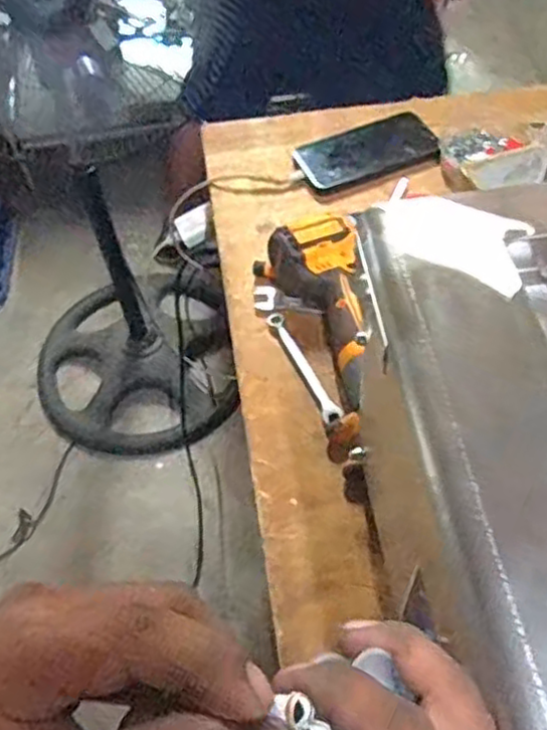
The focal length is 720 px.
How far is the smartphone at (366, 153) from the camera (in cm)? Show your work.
Edges: (303, 175), (433, 132)
Physical size across the line of sight ≈ 16.3 cm
Size in the image = √((433 − 303)² + (175 − 132)²) = 137 px
Distance = focal length × physical size / size in the image = 720 × 16.3 / 137 = 85.7 cm
